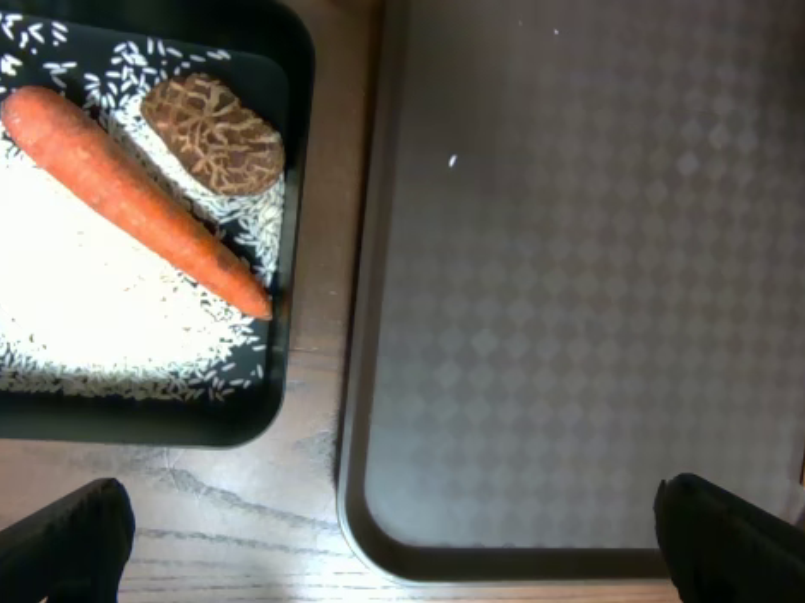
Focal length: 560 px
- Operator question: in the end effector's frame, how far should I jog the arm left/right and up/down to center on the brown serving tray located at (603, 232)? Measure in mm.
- right: 111 millimeters / down: 22 millimeters
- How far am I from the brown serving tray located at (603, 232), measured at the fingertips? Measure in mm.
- 243 millimeters
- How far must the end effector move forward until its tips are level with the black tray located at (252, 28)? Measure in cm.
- 20.6 centimeters
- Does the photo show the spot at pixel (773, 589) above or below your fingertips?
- below
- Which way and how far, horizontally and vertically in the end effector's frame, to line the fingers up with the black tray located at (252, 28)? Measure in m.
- left: 0.064 meters / up: 0.076 meters
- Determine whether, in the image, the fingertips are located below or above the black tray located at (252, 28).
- below
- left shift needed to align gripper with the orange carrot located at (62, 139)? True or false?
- true
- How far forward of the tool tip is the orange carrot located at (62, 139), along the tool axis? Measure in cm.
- 15.7 centimeters
